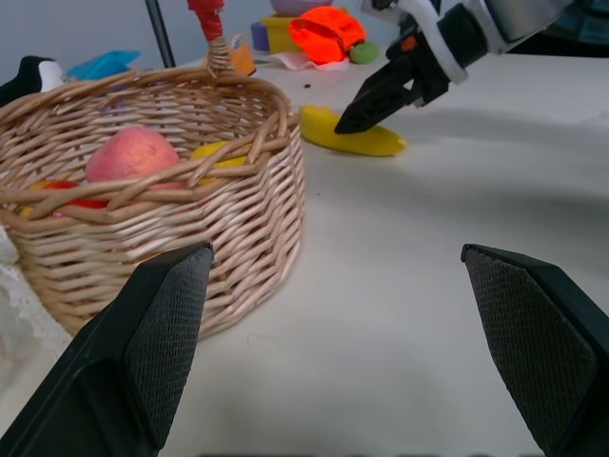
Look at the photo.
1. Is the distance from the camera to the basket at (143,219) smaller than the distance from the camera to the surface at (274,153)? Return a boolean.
true
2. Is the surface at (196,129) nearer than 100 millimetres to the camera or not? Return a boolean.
false
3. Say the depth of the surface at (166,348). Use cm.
7 centimetres
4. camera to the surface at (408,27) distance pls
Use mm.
307 millimetres
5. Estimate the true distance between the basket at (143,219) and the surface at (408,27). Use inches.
11 inches
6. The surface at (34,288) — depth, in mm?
166 millimetres
